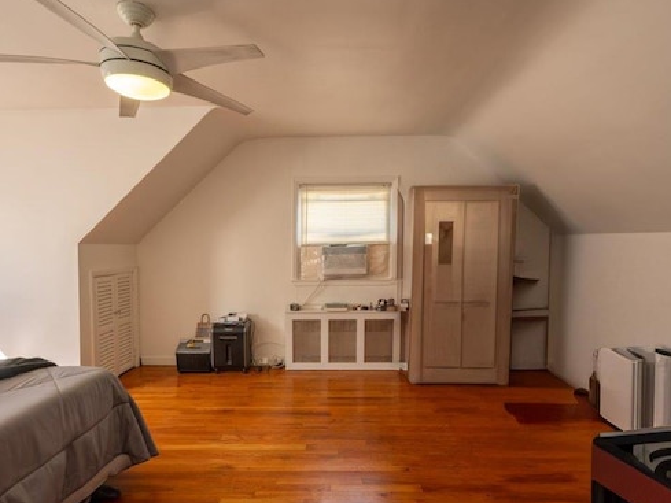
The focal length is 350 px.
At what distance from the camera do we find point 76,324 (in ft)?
9.91

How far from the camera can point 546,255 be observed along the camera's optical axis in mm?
3953

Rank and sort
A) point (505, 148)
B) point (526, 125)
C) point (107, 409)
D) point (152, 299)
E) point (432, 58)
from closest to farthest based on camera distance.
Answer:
point (107, 409), point (432, 58), point (526, 125), point (505, 148), point (152, 299)

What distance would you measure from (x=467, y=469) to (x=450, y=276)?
176 centimetres

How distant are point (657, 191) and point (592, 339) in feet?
5.09

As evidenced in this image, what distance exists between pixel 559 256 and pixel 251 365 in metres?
3.58

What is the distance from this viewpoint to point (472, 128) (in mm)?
3435

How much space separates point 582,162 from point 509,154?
2.49ft

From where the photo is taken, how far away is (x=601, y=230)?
10.4 ft

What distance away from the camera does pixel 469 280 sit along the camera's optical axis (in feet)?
11.4

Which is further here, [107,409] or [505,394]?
[505,394]

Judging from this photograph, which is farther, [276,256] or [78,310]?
[276,256]

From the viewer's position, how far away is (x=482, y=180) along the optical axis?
394 centimetres

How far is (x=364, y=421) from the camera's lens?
2.70 meters

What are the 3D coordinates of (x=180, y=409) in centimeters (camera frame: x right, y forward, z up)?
(-131, 289, -133)

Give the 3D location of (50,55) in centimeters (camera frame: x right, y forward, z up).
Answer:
(-175, 214, 120)

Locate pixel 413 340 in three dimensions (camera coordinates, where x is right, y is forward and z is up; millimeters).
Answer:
(768, 3473, -886)

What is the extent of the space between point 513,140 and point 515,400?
89.7 inches

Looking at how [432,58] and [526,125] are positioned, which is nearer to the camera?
[432,58]

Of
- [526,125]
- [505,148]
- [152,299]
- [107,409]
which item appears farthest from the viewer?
[152,299]

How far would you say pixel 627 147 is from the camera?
222 centimetres

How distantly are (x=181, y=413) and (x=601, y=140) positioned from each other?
3.65 metres

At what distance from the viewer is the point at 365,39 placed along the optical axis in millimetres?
2053
